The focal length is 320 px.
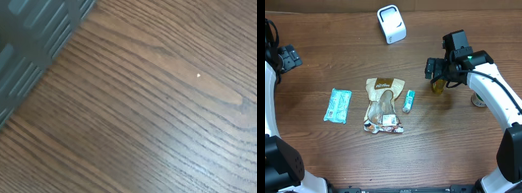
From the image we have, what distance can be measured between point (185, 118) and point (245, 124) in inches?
2.05

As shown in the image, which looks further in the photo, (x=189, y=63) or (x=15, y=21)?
(x=189, y=63)

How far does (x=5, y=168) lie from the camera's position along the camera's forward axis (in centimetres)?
27.6

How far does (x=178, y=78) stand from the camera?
0.289 m

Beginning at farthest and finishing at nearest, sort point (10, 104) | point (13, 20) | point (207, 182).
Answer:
1. point (207, 182)
2. point (10, 104)
3. point (13, 20)

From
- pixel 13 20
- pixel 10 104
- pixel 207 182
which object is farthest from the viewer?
pixel 207 182

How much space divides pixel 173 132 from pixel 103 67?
0.279ft

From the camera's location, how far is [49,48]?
0.243 metres

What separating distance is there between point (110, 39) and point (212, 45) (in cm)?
9.0

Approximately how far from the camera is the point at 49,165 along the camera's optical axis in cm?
27.7

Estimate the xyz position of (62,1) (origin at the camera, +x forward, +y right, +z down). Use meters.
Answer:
(0.197, -0.041, -0.059)

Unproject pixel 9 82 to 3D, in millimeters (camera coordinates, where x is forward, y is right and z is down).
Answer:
(205, -79, -9)

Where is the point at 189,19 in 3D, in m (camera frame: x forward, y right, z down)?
(0.295, 0.054, -0.069)

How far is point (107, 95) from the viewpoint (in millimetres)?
285

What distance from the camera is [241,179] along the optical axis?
28.1 centimetres

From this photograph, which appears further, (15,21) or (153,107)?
(153,107)

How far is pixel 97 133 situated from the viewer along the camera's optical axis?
282mm

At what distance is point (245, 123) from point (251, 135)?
0.037 ft

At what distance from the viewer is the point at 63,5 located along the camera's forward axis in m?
0.206

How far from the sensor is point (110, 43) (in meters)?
0.290

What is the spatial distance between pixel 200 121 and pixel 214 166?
4.1cm

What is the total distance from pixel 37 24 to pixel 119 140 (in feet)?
0.443

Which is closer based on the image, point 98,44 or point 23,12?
point 23,12
